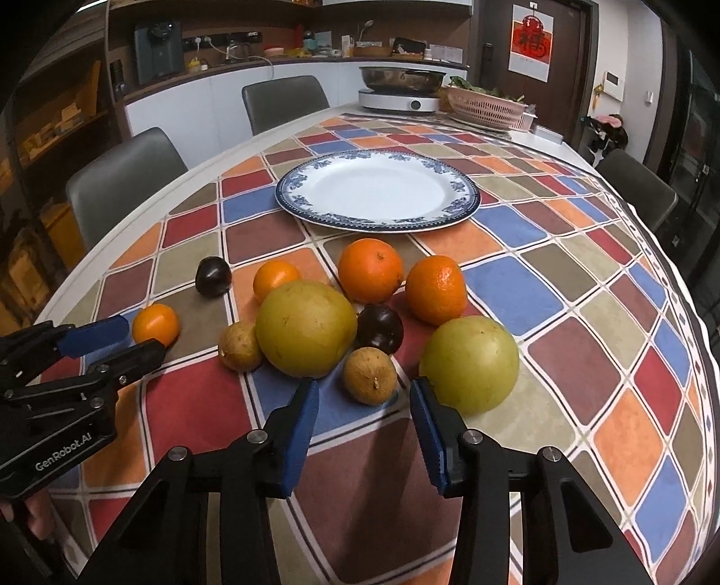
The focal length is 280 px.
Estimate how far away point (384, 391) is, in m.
0.121
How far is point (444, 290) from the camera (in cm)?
14.3
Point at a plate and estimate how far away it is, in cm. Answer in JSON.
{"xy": [378, 191], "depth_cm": 27.4}
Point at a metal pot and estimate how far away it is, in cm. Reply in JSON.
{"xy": [386, 80], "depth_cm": 57.4}
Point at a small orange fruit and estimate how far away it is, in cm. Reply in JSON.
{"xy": [436, 291], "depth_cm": 14.3}
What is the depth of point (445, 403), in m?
0.113
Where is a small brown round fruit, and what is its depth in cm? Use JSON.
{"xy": [368, 370], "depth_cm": 12.1}
